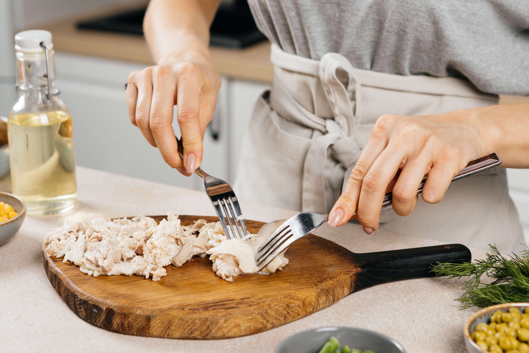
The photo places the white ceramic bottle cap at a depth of 27 inches.
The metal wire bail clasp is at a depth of 28 inches.
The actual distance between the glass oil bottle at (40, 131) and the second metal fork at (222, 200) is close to 7 inches.
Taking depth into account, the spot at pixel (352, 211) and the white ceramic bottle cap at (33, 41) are 13 inches apart.
